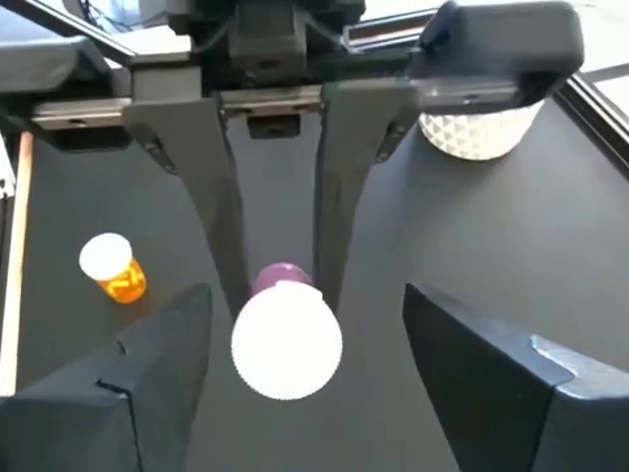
Which is closer to where the photo was taken from, the amber bottle at (113,268) or pixel (131,362)?
pixel (131,362)

Which is closer to where the photo was taken from, pixel (417,333) or pixel (374,134)?
pixel (417,333)

Which is closer to where the photo was taken from, pixel (503,26) or pixel (440,198)?
pixel (503,26)

Which is closer to where the photo was taken from, pixel (47,240) or pixel (475,342)?
pixel (475,342)

